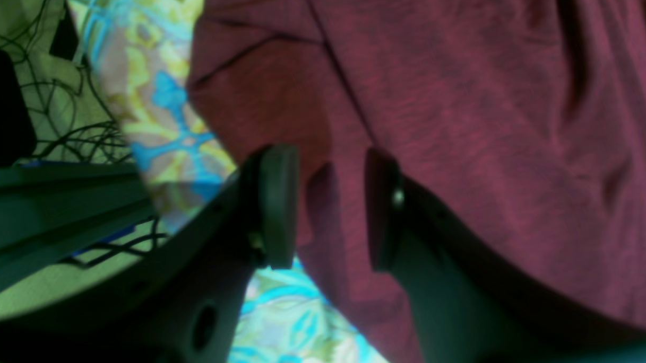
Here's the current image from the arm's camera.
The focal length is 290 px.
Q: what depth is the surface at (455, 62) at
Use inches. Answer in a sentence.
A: The range from the camera to the surface at (455, 62) is 6.1 in.
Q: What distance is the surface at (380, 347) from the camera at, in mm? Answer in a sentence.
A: Along the camera's viewing axis, the surface at (380, 347) is 155 mm out.
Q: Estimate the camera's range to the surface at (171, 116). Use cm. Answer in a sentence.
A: The camera sees the surface at (171, 116) at a depth of 12.9 cm.
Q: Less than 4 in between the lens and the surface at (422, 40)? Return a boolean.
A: False
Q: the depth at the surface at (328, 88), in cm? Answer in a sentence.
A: From where the picture was taken, the surface at (328, 88) is about 14.3 cm away.
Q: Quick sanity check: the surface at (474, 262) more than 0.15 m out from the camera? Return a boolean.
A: False
